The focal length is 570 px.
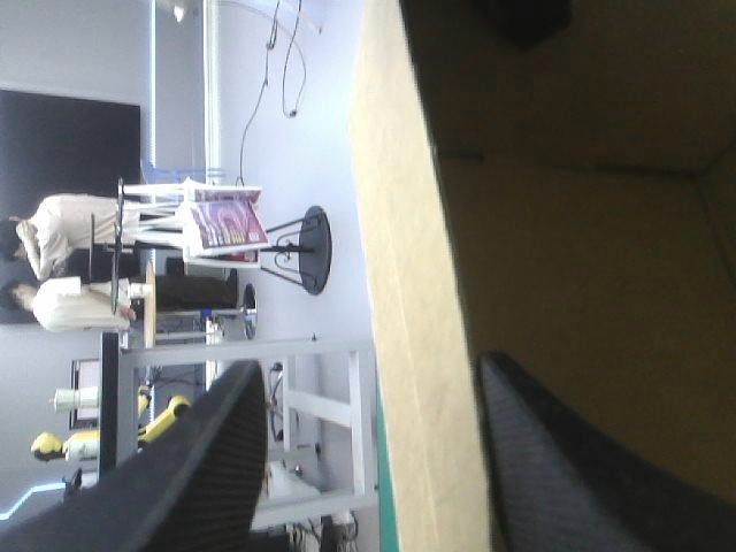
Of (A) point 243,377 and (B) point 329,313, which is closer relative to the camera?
(A) point 243,377

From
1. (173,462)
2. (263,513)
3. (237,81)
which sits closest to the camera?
(173,462)

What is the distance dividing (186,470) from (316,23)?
94.49 inches

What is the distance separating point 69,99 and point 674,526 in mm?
4037

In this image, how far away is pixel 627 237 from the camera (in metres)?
0.27

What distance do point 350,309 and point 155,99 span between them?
2.45 meters

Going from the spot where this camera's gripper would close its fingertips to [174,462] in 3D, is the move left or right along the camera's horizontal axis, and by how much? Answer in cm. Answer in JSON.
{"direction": "left", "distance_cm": 2.8}

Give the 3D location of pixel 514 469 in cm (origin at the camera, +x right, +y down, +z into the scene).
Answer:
(2.5, 3.6, 9.3)

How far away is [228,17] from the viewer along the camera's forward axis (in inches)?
143.76

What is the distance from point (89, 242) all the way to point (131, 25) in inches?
71.96

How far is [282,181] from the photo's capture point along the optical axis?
2.71 m

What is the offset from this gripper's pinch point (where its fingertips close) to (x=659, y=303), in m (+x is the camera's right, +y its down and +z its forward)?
(0.130, -0.007, 0.136)

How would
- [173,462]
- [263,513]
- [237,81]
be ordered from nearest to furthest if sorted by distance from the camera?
1. [173,462]
2. [263,513]
3. [237,81]

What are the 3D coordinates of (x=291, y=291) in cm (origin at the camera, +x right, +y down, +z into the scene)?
(-33.1, 20.2, 261.7)

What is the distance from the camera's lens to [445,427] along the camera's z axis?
130mm

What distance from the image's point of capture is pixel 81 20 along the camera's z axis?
3.66 m

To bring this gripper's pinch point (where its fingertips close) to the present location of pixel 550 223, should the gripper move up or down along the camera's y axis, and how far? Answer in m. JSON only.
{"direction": "up", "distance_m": 0.043}

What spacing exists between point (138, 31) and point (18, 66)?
2.481 ft

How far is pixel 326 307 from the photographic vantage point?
7.394ft

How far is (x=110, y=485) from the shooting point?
0.07 meters

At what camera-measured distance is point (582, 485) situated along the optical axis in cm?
7.0

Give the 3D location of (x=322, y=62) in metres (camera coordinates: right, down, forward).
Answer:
(-0.161, -0.732, 2.251)

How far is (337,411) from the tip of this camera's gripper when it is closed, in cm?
202.4

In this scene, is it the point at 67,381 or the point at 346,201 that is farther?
the point at 67,381

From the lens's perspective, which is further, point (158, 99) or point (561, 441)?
point (158, 99)

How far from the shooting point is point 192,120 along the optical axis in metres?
3.83

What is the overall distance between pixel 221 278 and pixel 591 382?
330.0 cm
